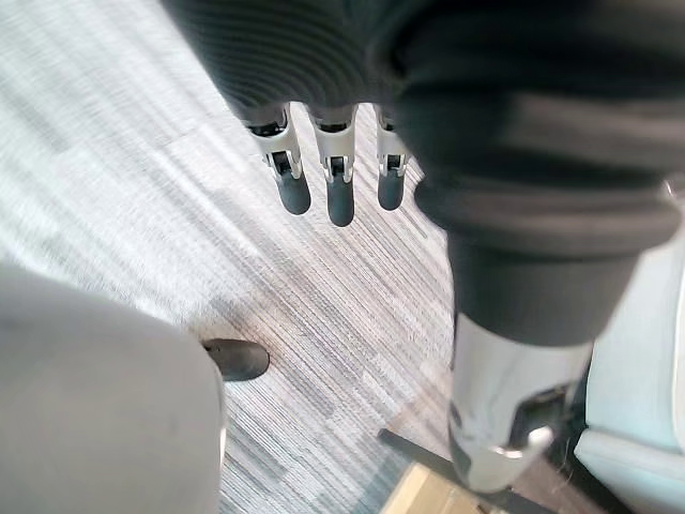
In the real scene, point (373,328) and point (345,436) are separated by 7.9 inches, point to point.
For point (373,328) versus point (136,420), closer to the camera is point (136,420).
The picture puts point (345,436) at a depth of 23.1 inches.
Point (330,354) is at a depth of 23.6 inches.
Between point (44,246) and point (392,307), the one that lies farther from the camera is point (392,307).
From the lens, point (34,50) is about 18.8 inches away.
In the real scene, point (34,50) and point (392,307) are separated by 28.6 inches, point to point.
